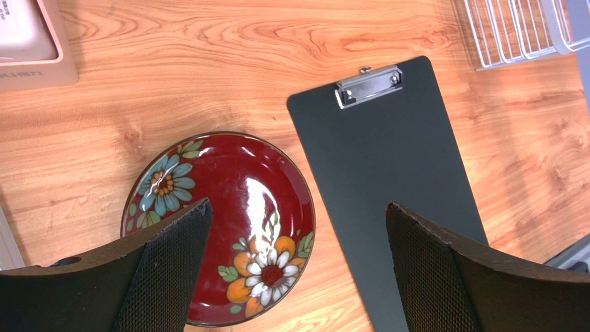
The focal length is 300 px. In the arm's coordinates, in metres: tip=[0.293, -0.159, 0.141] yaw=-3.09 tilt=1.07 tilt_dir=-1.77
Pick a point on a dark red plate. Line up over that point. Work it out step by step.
Dark red plate: pixel (236, 186)
Where the gripper would land: (239, 207)
Offset right in the picture: about -0.004 m
Offset up in the picture: about 0.018 m
Picture right, in the arm's axes = (cos(yaw), sin(yaw)) = (cos(-3.09), sin(-3.09)) = (-0.999, -0.052)
Picture up, in the arm's axes = (-sin(yaw), cos(yaw)) = (0.052, -0.999)
Move = offset right * picture right + offset up * picture up = -0.004 * (-0.999, -0.052) + 0.018 * (0.052, -0.999) = (0.005, -0.018) m
Target = tip + move = (0.293, -0.159) + (0.005, -0.018) = (0.298, -0.177) m
Distance to move = sqrt(0.005^2 + (-0.018)^2) = 0.019 m
Lined up before the move (within 0.02 m)? 0.019 < 0.02, so yes
